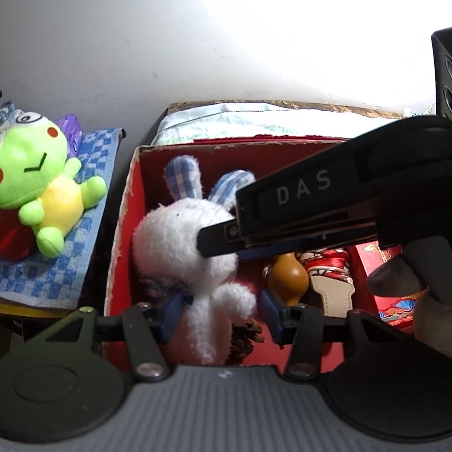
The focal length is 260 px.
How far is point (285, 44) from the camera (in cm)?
46.2
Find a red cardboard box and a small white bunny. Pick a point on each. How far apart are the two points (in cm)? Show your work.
Red cardboard box: at (145, 190), depth ≈ 22.9 cm
Small white bunny: at (168, 259), depth ≈ 15.6 cm
Offset across the image ≈ 6.8 cm
Depth offset = 22.9 - 15.6 = 7.3 cm
Straight-line distance = sqrt(offset across the image^2 + depth offset^2) = sqrt(6.8^2 + 7.3^2) = 10.0 cm
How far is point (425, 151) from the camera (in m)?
0.048
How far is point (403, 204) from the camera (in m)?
0.065
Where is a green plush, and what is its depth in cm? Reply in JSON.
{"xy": [25, 171], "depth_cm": 23.6}
